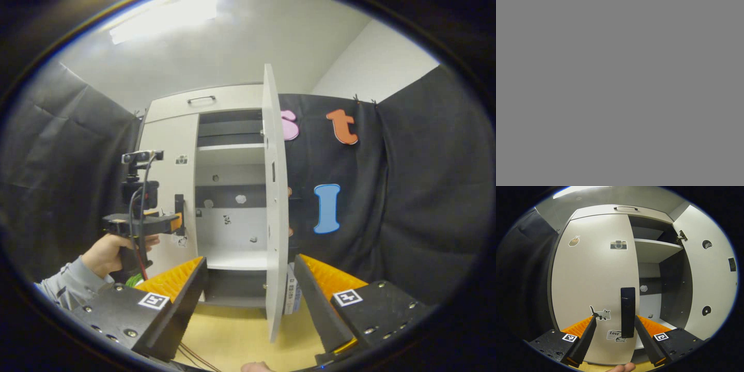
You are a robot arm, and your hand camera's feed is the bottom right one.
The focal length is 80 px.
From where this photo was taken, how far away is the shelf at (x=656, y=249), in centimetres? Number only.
30.8
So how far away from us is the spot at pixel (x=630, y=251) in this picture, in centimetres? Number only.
20.6
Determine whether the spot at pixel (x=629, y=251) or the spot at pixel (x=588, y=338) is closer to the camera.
spot at pixel (x=588, y=338)
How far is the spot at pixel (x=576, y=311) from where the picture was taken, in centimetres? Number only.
17.7
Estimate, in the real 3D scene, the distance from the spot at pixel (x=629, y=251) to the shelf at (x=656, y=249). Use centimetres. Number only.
17.5
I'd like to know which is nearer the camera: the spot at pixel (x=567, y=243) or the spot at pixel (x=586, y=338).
spot at pixel (x=586, y=338)
